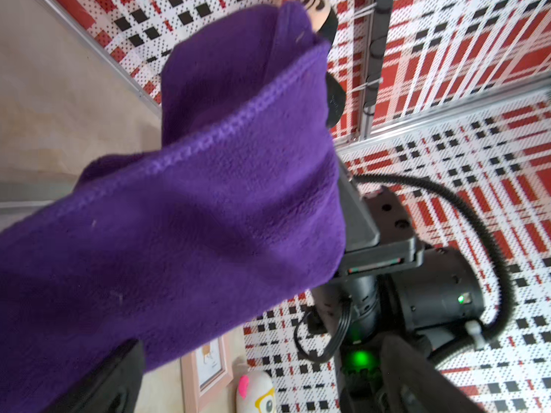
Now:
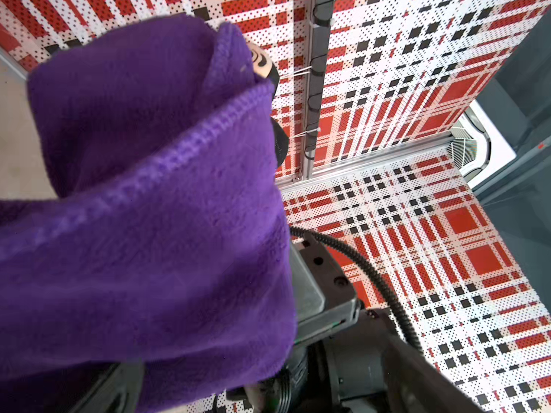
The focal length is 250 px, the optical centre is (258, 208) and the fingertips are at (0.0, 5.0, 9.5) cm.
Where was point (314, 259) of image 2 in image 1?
[382, 206]
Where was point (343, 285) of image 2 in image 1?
[404, 228]
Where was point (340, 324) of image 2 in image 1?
[400, 263]
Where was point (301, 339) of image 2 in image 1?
[358, 268]
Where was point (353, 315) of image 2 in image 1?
[414, 256]
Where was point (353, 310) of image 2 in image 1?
[412, 251]
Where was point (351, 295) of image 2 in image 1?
[409, 235]
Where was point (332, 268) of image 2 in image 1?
[397, 214]
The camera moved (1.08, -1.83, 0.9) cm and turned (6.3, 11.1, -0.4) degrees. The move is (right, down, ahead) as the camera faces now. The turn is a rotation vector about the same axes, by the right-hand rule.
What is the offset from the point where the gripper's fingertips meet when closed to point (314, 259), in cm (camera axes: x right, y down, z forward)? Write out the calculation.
Match in image 1: (382, 206)
Lens distortion: small, but non-square pixels can throw off triangulation
Depth by eye ≈ 16.1 cm
Right of the camera ≈ 3.6 cm
Down from the camera ≈ 3.1 cm
Offset = (right, down, depth) − fingertips = (3.6, 3.1, 16.1) − (0.0, 5.0, 9.5) = (3.6, -1.9, 6.6) cm
Between the fingers? no
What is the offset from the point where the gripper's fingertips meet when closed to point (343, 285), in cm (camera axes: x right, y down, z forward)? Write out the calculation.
Match in image 1: (404, 228)
Lens distortion: small, but non-square pixels can throw off triangulation
Depth by eye ≈ 14.0 cm
Right of the camera ≈ 4.7 cm
Down from the camera ≈ 4.1 cm
Offset = (right, down, depth) − fingertips = (4.7, 4.1, 14.0) − (0.0, 5.0, 9.5) = (4.7, -0.9, 4.5) cm
Between the fingers? no
